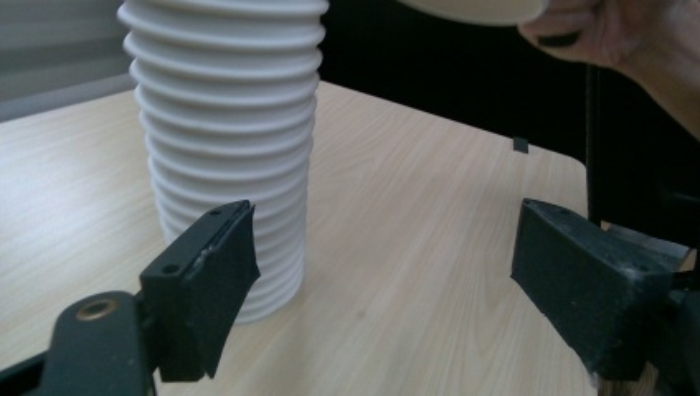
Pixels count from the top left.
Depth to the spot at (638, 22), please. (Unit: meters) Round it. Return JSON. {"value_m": 0.23}
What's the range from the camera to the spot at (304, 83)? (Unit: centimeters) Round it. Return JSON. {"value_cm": 17}
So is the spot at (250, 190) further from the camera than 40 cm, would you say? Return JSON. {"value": false}
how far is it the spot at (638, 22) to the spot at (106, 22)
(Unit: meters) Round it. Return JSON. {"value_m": 1.58}
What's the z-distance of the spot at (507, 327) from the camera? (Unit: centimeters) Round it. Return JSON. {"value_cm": 25}
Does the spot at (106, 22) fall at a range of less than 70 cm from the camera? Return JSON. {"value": false}
